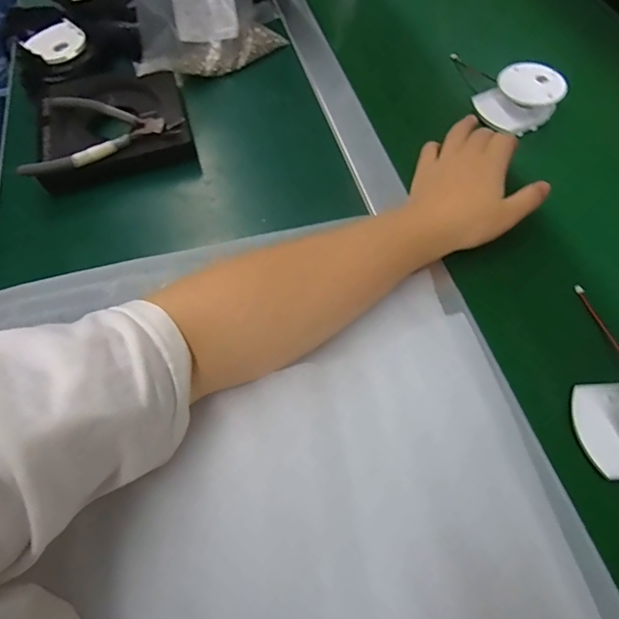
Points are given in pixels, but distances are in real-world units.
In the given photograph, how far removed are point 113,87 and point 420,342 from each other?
439mm

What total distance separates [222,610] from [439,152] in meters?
0.386

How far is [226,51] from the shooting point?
51.6cm

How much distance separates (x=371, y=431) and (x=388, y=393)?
30 millimetres

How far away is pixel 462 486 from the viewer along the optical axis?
278 mm

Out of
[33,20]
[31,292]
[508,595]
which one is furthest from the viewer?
[33,20]

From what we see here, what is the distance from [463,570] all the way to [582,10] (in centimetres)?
102.4

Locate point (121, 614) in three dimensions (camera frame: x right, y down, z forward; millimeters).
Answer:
(-110, 178, 259)

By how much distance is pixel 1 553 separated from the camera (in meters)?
0.188

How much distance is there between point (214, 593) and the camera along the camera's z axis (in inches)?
10.76

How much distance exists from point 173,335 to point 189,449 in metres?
0.086

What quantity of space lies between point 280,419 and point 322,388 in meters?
0.037

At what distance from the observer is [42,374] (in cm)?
20.4

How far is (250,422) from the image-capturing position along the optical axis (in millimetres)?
312

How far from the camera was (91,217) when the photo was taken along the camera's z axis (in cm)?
43.5

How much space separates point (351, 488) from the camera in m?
0.297

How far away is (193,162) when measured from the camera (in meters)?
0.456

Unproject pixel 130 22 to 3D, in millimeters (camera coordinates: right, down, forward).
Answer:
(-210, -336, 520)

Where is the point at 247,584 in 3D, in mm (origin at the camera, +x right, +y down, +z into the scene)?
(-39, 172, 277)

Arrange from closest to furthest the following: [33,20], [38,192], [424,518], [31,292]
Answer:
1. [424,518]
2. [31,292]
3. [38,192]
4. [33,20]

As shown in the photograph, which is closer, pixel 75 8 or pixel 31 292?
pixel 31 292

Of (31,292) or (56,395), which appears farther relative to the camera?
(31,292)

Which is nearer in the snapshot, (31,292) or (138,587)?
(138,587)
